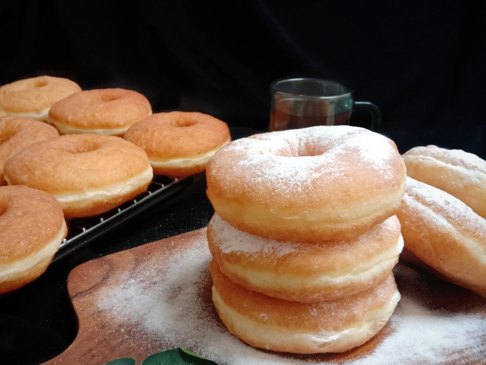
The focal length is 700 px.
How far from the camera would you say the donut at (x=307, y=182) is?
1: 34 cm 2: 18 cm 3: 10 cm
1: 34 cm
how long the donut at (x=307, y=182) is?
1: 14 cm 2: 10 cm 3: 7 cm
2: 10 cm
